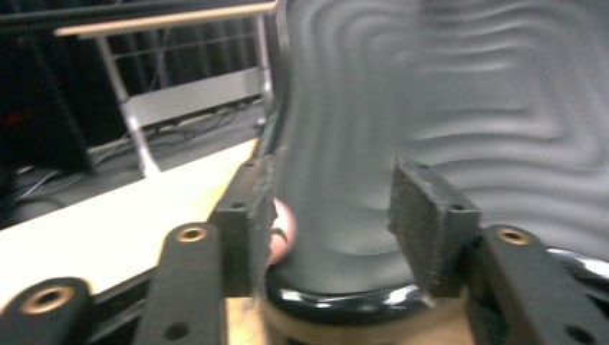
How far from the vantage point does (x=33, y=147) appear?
1433 millimetres

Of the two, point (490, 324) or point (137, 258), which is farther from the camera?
point (137, 258)

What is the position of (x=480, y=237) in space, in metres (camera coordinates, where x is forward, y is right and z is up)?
(0.071, 0.040, -0.015)

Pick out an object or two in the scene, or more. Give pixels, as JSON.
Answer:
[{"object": "pink ball", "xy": [286, 229]}]

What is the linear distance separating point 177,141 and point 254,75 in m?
0.632

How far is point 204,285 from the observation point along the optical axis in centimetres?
5.5

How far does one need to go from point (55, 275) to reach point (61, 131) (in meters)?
1.323

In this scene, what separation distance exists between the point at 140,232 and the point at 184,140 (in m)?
1.724

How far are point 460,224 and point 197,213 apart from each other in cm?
33.5

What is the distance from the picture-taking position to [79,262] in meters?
0.308

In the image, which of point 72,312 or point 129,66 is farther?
point 129,66

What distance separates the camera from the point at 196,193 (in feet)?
1.311

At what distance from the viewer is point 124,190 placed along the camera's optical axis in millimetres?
414

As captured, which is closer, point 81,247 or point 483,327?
point 483,327

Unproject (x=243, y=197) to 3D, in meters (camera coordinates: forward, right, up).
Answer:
(0.078, -0.015, -0.006)

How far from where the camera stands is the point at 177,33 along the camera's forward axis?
1792 mm

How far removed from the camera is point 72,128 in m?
1.291

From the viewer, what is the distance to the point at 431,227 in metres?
0.076
